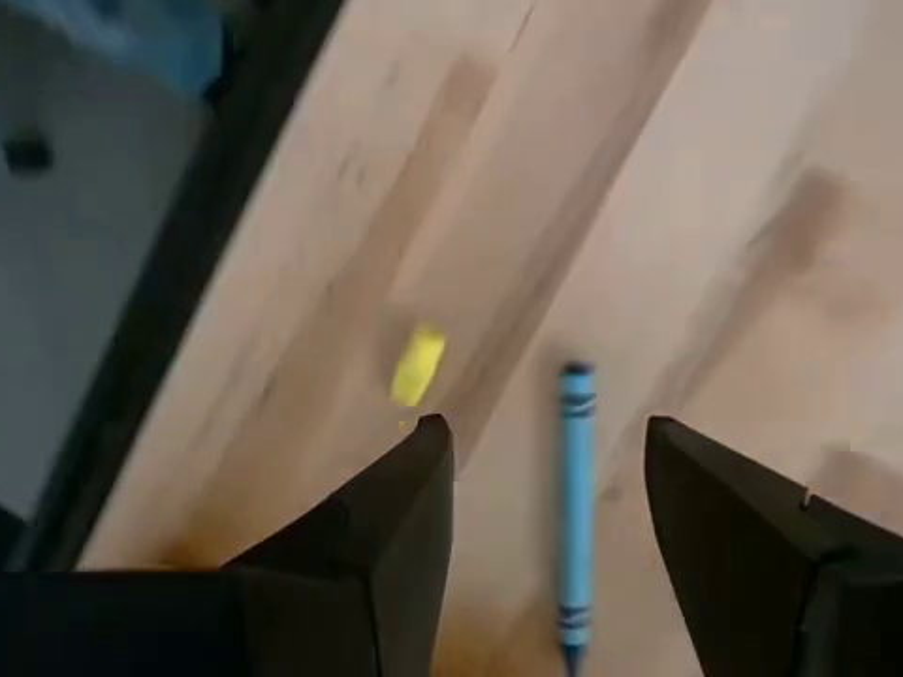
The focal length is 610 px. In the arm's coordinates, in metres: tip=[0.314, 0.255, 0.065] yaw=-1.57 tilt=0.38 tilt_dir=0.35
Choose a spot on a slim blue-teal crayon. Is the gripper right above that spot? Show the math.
Slim blue-teal crayon: at (578, 497)
Going straight down, the gripper lands at: (568, 405)
Offset right in the picture ~ 0.003 m
Offset up in the picture ~ -0.026 m
Picture right, in the arm's axes = (cos(yaw), sin(yaw)) = (cos(-1.57), sin(-1.57)) = (0.001, -1.000)
Picture up, in the arm's axes = (-sin(yaw), cos(yaw)) = (1.000, 0.001)
Move = offset right * picture right + offset up * picture up = 0.003 * (0.001, -1.000) + (-0.026) * (1.000, 0.001) = (-0.026, -0.003) m
New position = tip + move = (0.314, 0.255) + (-0.026, -0.003) = (0.288, 0.252) m
Distance to move = sqrt((-0.026)**2 + (-0.003)**2) = 0.026 m
Lined up (within 0.02 m)? 0.026 >= 0.02, so no
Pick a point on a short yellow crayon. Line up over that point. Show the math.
Short yellow crayon: at (418, 363)
Going straight down, the gripper lands at: (568, 405)
Offset right in the picture ~ -0.042 m
Offset up in the picture ~ 0.011 m
Picture right, in the arm's axes = (cos(yaw), sin(yaw)) = (cos(-1.57), sin(-1.57)) = (0.001, -1.000)
Picture up, in the arm's axes = (-sin(yaw), cos(yaw)) = (1.000, 0.001)
Move = offset right * picture right + offset up * picture up = -0.042 * (0.001, -1.000) + 0.011 * (1.000, 0.001) = (0.011, 0.042) m
New position = tip + move = (0.314, 0.255) + (0.011, 0.042) = (0.325, 0.297) m
Distance to move = sqrt(0.011**2 + 0.042**2) = 0.043 m
Lined up before the move (within 0.02 m)? 0.043 >= 0.02, so no
